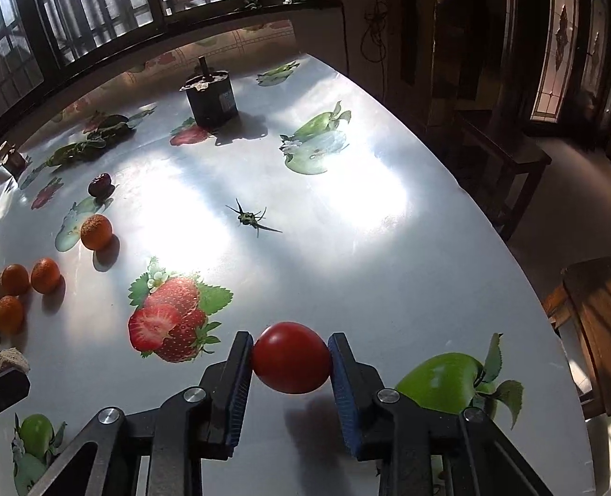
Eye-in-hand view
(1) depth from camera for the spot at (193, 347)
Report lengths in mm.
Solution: 149 mm
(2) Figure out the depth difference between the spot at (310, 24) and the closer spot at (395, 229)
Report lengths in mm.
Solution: 809 mm
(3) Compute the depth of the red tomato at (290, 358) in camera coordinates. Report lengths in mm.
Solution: 101 mm
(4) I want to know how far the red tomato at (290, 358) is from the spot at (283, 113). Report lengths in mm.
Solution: 303 mm
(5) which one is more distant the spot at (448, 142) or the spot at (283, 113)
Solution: the spot at (448, 142)
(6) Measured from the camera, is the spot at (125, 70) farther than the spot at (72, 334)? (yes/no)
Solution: yes
